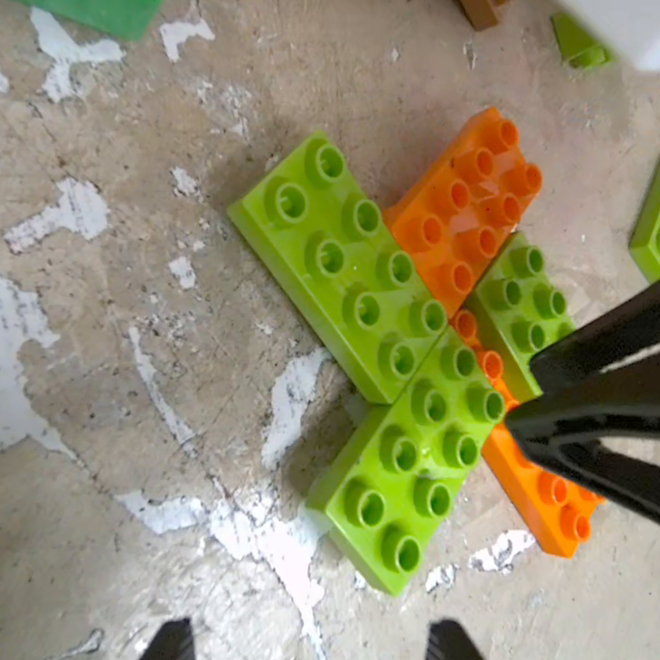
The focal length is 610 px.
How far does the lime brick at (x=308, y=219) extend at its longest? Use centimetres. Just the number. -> 6.1
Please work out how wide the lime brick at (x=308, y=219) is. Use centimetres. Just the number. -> 3.2
